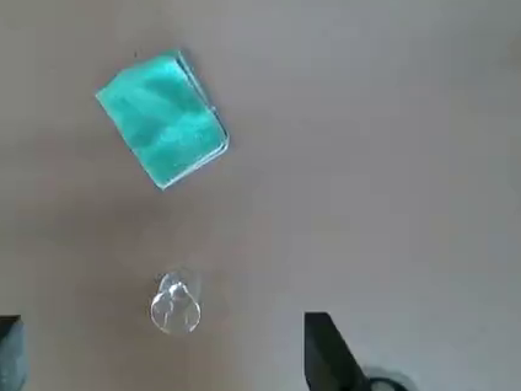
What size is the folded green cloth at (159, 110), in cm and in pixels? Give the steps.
True size ~ 15.0 cm
Opposite edges: (132, 65), (196, 168)
Size in the image = sqrt((196 - 132)**2 + (168 - 65)**2) = 121 px
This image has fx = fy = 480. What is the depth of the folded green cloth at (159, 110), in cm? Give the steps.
Depth = focal length * true size / size in the image = 480 * 15.0 / 121 = 59.5 cm
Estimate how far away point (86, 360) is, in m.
0.661
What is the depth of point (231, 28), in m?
0.579
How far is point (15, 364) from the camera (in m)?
0.137
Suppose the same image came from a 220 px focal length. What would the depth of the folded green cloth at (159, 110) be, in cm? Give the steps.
Depth = focal length * true size / size in the image = 220 * 15.0 / 121 = 27.3 cm
